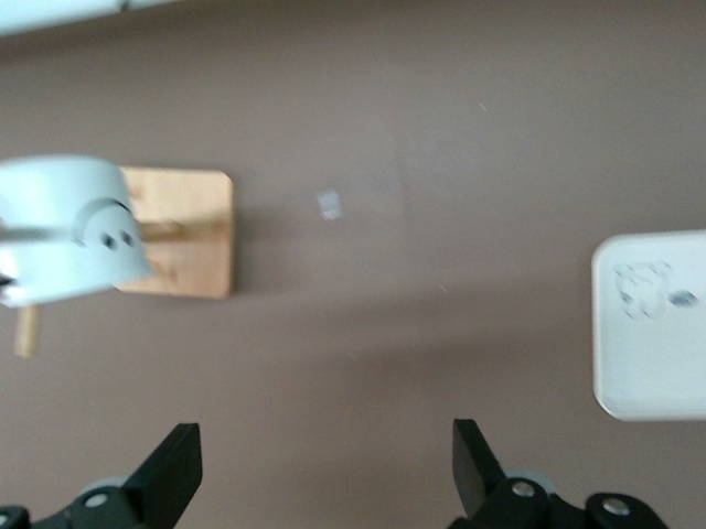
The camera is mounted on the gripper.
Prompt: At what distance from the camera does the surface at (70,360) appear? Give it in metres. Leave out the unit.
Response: 0.597

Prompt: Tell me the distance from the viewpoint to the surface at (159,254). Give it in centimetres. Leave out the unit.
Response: 55.7

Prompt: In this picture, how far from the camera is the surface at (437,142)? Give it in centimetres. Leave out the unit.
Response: 51.4

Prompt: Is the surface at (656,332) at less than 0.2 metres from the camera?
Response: nope

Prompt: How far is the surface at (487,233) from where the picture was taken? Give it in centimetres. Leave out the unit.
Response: 51.7

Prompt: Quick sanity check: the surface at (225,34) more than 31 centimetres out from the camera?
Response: yep

